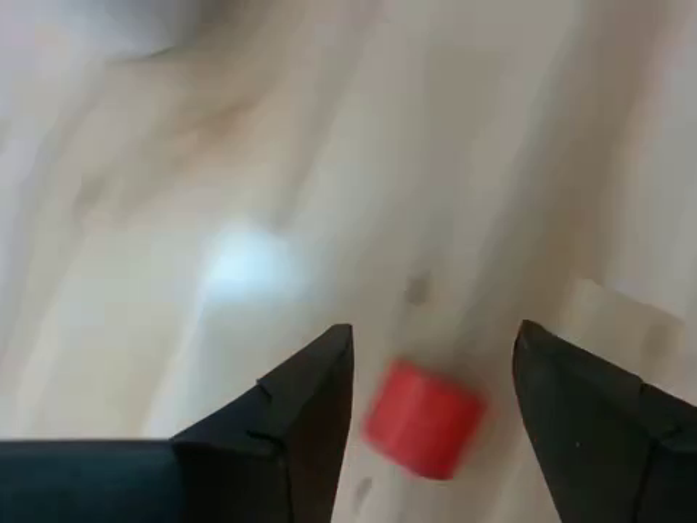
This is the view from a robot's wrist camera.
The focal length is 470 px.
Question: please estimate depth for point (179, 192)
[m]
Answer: Approx. 0.170 metres

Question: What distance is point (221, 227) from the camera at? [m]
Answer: Approx. 0.171 metres

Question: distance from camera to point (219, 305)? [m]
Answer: Approx. 0.171 metres

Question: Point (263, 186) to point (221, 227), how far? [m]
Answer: Approx. 0.021 metres

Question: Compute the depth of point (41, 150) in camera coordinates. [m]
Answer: Approx. 0.169 metres

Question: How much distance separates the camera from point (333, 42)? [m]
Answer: Approx. 0.172 metres

